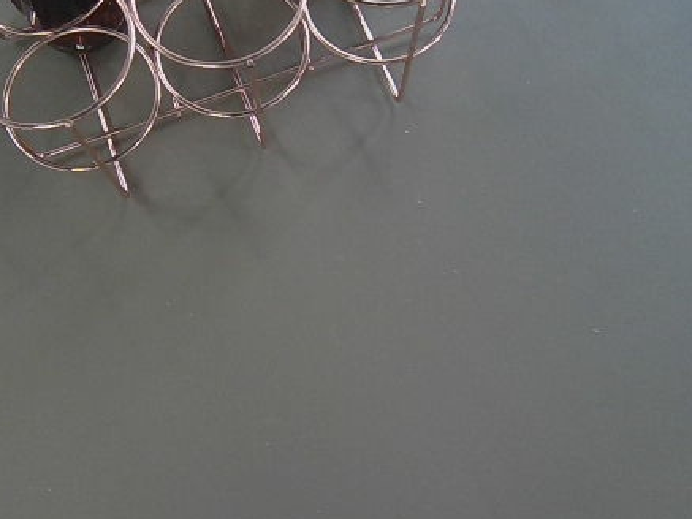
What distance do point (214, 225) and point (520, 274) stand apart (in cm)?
18.4

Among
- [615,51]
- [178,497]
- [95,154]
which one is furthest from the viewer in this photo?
[615,51]

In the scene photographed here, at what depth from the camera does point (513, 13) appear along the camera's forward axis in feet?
1.57

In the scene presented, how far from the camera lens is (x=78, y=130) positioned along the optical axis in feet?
1.47

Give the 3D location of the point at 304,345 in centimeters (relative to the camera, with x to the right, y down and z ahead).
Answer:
(-2.4, 5.0, 42.8)

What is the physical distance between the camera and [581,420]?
427mm

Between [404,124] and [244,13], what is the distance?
12.7 cm

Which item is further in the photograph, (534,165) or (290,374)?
(534,165)

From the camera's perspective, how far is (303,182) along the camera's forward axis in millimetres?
448

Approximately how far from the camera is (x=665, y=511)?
0.42 m

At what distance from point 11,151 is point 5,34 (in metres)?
0.08

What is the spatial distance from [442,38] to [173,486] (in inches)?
12.49

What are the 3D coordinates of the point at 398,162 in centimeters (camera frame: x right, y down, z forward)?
(3.2, -6.0, 45.4)

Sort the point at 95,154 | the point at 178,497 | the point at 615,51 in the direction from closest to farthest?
the point at 178,497, the point at 95,154, the point at 615,51

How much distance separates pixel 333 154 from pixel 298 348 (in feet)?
0.40

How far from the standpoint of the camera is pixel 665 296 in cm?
44.4

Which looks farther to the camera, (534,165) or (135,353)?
(534,165)

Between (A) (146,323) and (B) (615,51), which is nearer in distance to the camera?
(A) (146,323)

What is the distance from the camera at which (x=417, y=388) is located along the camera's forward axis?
426mm

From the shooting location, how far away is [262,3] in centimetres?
47.1

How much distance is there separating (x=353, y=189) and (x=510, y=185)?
0.10 meters

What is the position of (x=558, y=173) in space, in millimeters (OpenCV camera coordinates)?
(129, -53, 457)

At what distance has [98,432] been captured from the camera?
412 millimetres
